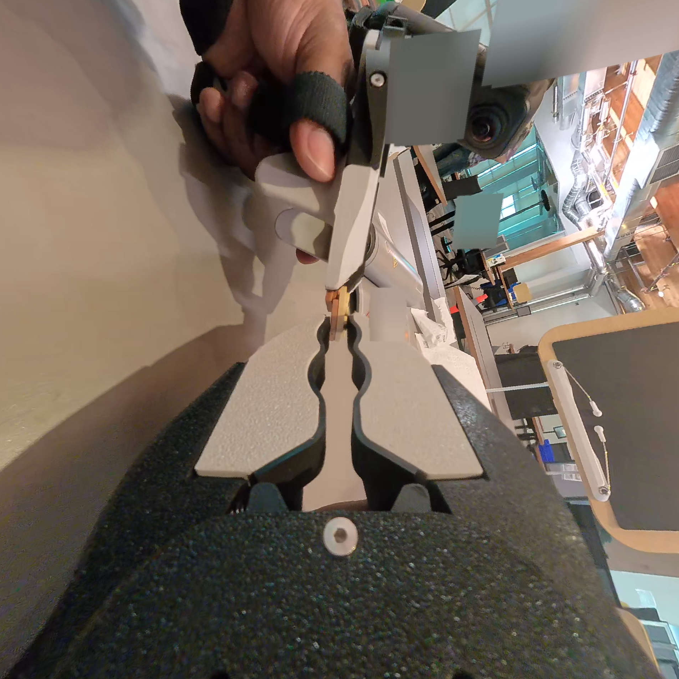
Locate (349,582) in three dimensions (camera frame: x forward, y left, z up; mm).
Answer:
(45, -2, -37)

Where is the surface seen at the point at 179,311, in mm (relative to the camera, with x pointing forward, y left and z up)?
(140, 78, 14)

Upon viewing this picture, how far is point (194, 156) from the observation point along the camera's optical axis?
0.570 ft

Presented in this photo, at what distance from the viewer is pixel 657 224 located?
4.976 m

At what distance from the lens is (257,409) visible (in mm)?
78

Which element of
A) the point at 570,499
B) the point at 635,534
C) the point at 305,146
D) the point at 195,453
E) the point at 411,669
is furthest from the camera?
the point at 570,499

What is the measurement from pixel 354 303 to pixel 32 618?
0.859ft

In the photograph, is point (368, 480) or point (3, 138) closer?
point (368, 480)

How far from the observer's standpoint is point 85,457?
3.89 inches

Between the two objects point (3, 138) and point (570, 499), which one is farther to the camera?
point (570, 499)

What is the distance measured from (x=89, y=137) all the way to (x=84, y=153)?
0.010m

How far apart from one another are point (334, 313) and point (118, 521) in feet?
0.343

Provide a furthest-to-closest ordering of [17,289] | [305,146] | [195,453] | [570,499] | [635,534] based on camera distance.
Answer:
1. [570,499]
2. [635,534]
3. [305,146]
4. [17,289]
5. [195,453]

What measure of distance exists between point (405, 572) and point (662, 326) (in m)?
0.667

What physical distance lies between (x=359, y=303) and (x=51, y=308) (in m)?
0.216

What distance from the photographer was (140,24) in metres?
0.167

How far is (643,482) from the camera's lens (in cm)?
41.6

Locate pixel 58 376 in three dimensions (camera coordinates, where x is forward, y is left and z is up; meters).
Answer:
(0.099, 0.096, -0.013)

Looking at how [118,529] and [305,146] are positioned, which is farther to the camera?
[305,146]

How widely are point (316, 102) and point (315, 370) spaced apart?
116 mm

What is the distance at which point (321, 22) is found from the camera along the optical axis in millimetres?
131

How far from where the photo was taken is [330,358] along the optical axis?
233 millimetres

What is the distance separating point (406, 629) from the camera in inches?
1.59
